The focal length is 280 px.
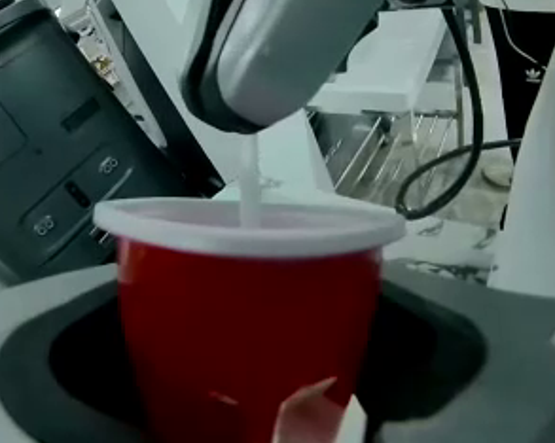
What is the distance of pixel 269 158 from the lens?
666 mm

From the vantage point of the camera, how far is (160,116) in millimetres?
1104

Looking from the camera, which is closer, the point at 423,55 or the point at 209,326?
the point at 209,326

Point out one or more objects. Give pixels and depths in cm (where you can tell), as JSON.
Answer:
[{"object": "cup", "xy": [247, 336], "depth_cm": 6.3}, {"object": "thin white brush handle", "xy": [250, 188]}]

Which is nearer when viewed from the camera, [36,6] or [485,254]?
[485,254]

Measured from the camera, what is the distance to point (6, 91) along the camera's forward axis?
0.444 metres

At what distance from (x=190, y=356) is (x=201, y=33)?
83 millimetres

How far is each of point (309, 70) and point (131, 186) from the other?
850mm

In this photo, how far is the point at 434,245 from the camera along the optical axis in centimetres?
33.1

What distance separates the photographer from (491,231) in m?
0.306

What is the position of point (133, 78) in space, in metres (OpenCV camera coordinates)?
(-0.616, -0.578, 1.007)

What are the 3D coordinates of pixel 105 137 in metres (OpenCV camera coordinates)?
(-0.479, -0.210, 0.684)

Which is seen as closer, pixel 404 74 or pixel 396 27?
pixel 404 74

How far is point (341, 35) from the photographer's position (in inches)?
2.29

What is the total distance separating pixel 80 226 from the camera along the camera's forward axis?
0.692 m

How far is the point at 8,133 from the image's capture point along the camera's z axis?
1.579ft

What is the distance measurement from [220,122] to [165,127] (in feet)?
4.057
